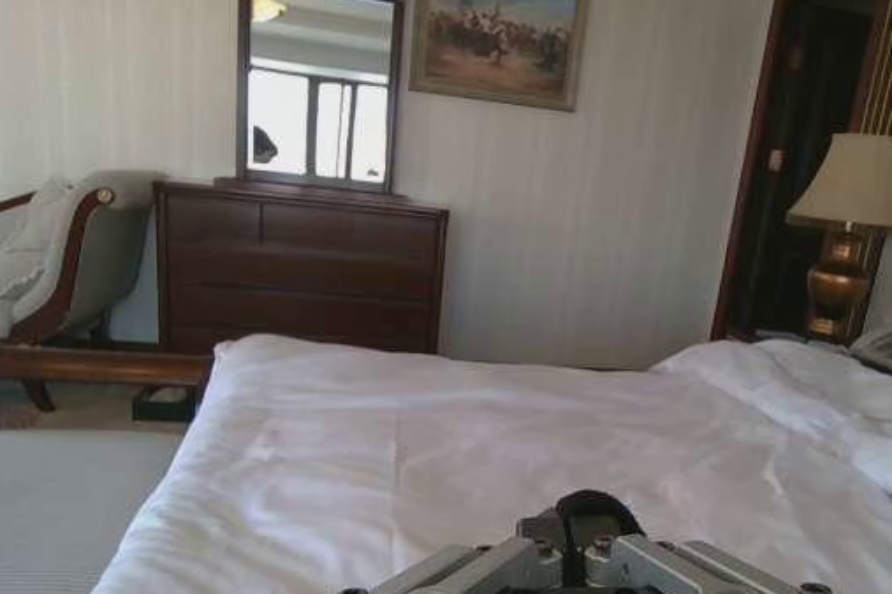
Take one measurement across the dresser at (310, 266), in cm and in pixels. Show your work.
Real span: about 114.1 cm
Edge pixels: (159, 266), (442, 266)
Apparent span = 442 - 159 = 283 px
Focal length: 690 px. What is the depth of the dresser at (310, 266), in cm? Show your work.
Distance = focal length * real span / apparent span = 690 * 114.1 / 283 = 278.2 cm
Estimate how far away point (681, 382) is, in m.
1.673
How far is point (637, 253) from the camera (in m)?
3.671
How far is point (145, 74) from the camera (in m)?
2.989
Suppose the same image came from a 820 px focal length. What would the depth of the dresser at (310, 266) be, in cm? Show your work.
Distance = focal length * real span / apparent span = 820 * 114.1 / 283 = 330.6 cm
